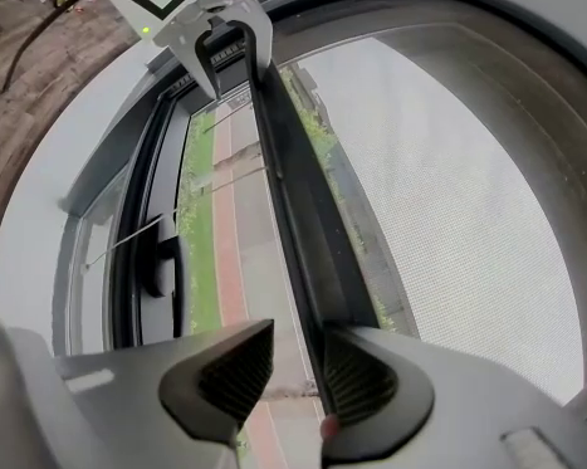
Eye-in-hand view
Relative to the camera, the spot at pixel (x=143, y=140) sits at a depth of 11in.
From the look of it, the spot at pixel (x=220, y=68) is 13in from the camera.
In this image, the spot at pixel (x=179, y=121) is behind the spot at pixel (x=146, y=175) by roughly 4in.
The depth of the spot at pixel (x=152, y=122) is 12in.
From the viewpoint of this photo, the spot at pixel (x=185, y=159) is 14in away.
The spot at pixel (x=167, y=126) sits 13in from the camera.
